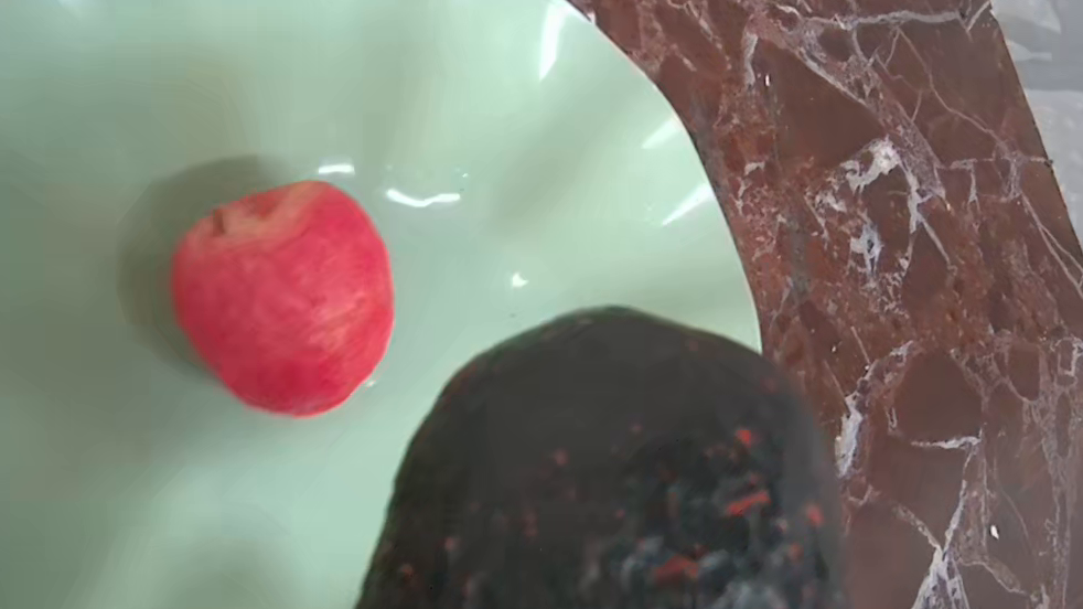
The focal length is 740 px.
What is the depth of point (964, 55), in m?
0.471
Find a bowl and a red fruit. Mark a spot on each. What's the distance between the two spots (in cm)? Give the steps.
Bowl: at (217, 47), depth ~ 19.4 cm
Red fruit: at (283, 264), depth ~ 18.4 cm
Offset in the image plane ~ 5.8 cm
Depth offset = 19.4 - 18.4 = 1.0 cm
Total distance = sqrt(offset in the image plane**2 + depth offset**2) = sqrt(5.8**2 + 1.0**2) = 5.9 cm
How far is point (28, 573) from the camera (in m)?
0.147
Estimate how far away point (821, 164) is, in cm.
38.0
